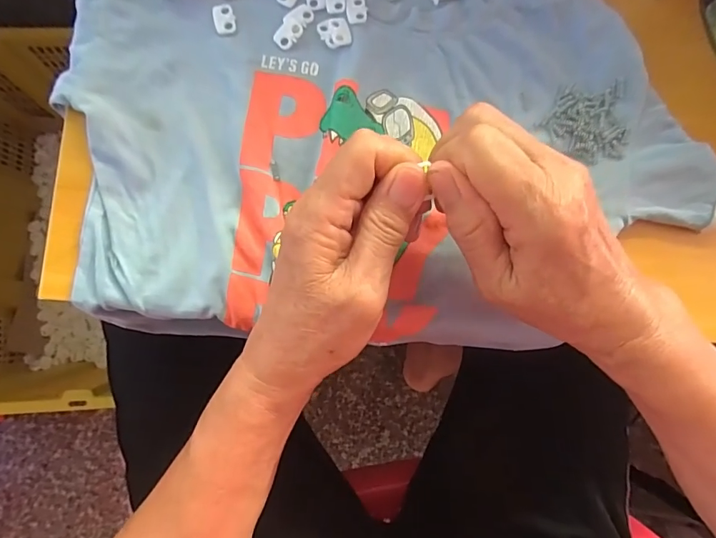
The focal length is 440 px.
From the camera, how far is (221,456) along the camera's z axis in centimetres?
21.8

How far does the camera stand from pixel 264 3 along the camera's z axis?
0.28 metres

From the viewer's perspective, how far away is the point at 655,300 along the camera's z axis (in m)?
0.21

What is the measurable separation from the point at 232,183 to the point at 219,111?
0.150ft

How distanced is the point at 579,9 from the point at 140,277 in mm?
314

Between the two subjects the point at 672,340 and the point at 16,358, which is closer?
the point at 672,340

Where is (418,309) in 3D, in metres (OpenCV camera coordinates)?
(0.036, 0.024, 0.264)

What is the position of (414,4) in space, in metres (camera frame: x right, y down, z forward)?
(0.036, -0.170, 0.286)

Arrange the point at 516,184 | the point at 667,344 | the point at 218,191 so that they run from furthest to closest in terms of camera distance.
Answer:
the point at 218,191
the point at 667,344
the point at 516,184

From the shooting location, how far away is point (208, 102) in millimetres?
270

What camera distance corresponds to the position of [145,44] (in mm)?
272

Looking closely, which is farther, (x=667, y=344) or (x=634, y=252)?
(x=634, y=252)

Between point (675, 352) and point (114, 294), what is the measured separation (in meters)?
0.29

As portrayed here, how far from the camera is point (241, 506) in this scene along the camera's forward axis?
23.3 cm

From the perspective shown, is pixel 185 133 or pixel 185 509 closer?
pixel 185 509

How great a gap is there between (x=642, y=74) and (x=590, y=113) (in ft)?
0.13

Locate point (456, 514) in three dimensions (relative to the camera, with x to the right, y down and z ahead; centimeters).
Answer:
(8.4, 20.9, 37.3)

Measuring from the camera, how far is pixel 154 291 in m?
0.26

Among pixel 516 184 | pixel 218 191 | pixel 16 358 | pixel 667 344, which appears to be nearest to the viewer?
pixel 516 184

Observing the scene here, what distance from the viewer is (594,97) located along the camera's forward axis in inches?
11.03

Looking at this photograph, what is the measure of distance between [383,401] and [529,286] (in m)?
0.63

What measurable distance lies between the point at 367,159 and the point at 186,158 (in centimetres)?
13.3

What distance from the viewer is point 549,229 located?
0.18 metres
